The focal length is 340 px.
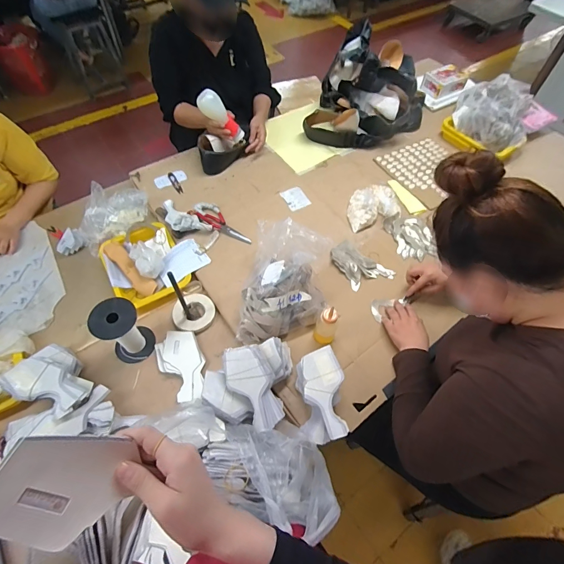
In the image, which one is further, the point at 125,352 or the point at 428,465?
the point at 125,352

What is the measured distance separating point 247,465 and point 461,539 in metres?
1.052

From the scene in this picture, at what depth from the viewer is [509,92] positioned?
1178 mm

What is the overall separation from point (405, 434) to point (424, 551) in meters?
0.880

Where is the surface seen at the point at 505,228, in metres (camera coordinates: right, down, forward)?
(0.323, -0.077, 0.490)

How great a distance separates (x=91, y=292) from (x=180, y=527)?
0.771m

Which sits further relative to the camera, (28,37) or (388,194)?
(28,37)

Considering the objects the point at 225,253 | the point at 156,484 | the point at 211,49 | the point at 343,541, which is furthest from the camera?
the point at 343,541

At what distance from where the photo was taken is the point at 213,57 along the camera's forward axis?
1120mm

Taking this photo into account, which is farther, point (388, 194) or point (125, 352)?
point (388, 194)

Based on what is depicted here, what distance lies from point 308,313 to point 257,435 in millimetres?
292

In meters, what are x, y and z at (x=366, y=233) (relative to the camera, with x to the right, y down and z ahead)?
(0.252, -0.144, 1.015)

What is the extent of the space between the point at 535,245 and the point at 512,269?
4.4 centimetres

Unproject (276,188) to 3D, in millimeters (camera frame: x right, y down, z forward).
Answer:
(-17, -303, 1097)

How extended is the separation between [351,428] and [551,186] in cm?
100.6

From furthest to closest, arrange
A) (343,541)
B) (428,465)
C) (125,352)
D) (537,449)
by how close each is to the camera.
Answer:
(343,541) > (125,352) > (428,465) > (537,449)

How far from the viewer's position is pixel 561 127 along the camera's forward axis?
7.057 ft

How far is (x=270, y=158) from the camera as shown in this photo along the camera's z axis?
45.47 inches

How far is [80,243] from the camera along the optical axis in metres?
0.980

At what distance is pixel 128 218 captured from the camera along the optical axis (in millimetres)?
1035

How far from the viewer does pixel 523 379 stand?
0.486m

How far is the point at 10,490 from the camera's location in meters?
0.260

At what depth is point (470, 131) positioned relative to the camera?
1154mm
